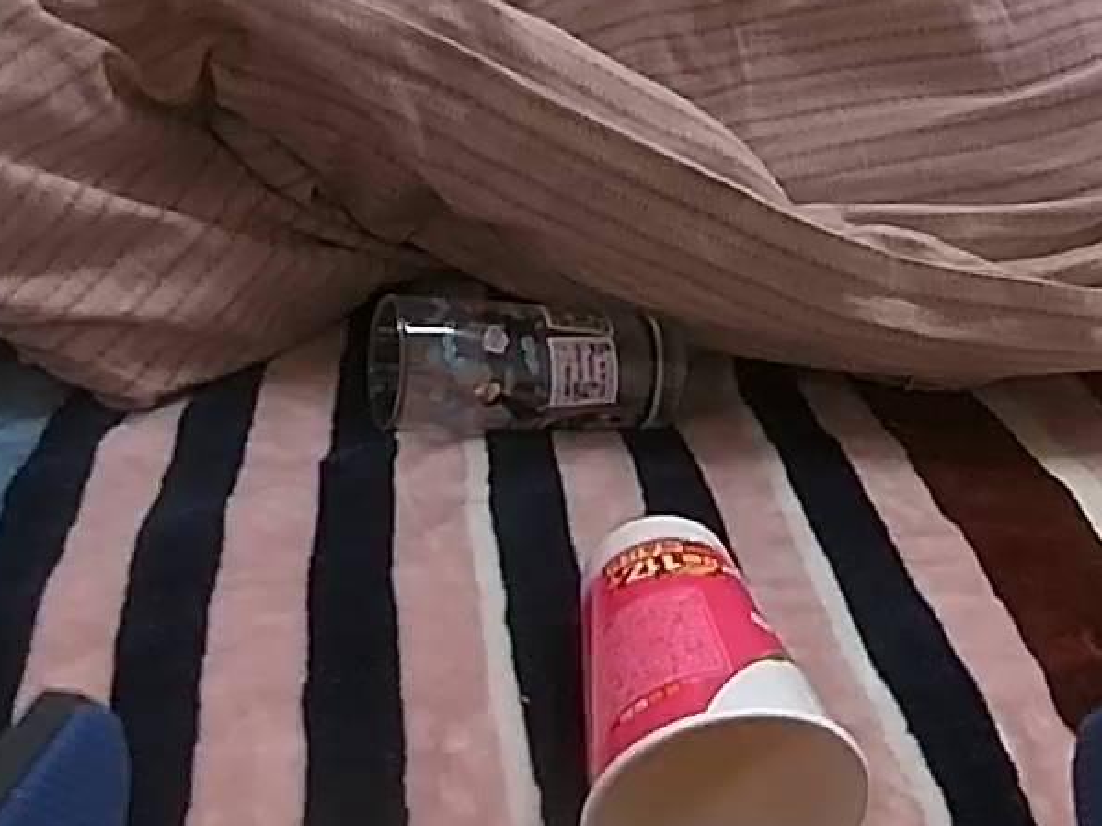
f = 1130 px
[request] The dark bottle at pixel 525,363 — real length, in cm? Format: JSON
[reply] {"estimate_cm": 15.4}
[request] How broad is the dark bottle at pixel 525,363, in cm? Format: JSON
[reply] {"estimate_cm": 5.9}
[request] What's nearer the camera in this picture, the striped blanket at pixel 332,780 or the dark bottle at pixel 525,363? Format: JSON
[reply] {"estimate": "striped blanket"}
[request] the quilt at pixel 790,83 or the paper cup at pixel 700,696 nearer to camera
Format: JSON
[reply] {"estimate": "paper cup"}
